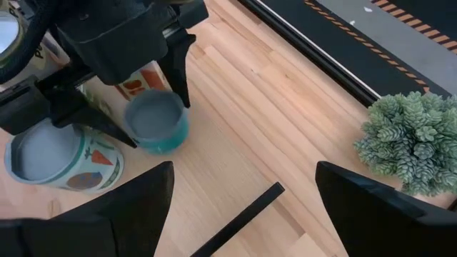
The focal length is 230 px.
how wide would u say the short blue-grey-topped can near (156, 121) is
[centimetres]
6.4 cm
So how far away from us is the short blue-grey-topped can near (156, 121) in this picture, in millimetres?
257 mm
